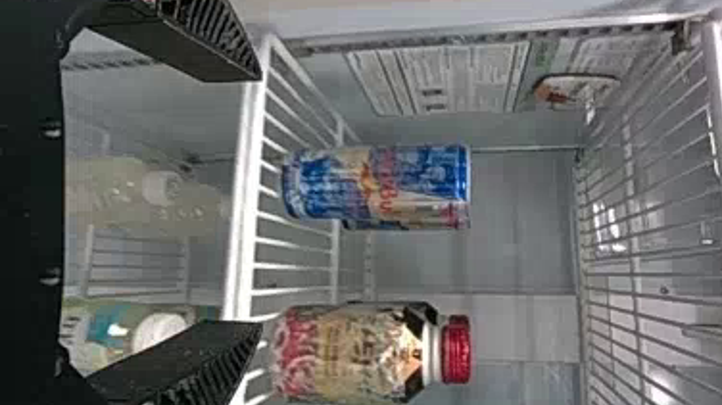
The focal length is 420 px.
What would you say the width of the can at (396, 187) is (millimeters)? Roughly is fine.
approximately 57 millimeters
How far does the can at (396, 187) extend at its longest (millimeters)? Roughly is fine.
approximately 131 millimeters
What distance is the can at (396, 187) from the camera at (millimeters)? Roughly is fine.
approximately 281 millimeters
